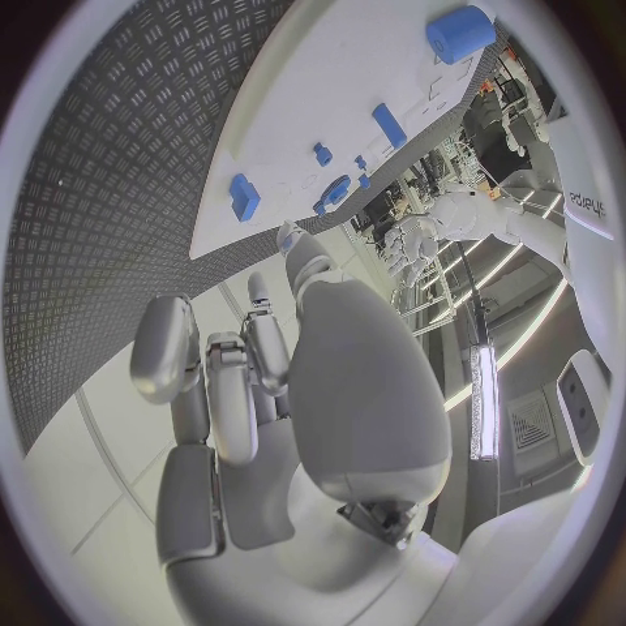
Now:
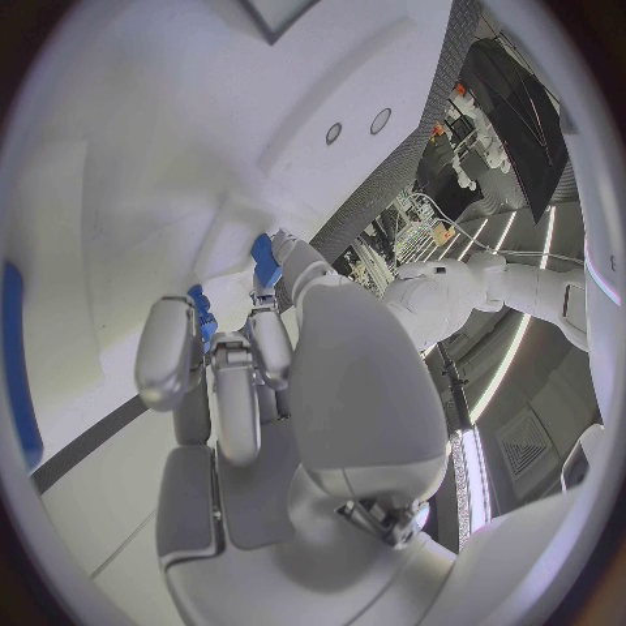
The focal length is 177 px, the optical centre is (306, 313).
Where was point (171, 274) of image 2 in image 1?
[363, 142]
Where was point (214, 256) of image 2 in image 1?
[373, 143]
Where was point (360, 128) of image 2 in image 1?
[433, 107]
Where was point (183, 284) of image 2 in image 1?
[359, 150]
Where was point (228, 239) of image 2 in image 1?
[381, 138]
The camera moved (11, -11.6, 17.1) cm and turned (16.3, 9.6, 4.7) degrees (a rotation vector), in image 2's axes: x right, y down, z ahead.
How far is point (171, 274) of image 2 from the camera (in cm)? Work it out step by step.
In image 1: (363, 142)
Lens distortion: too large to triangulate
Estimated depth ≈ 8.7 cm
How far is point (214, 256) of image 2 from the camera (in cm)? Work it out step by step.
In image 1: (373, 143)
Lens distortion: too large to triangulate
Estimated depth ≈ 11.0 cm
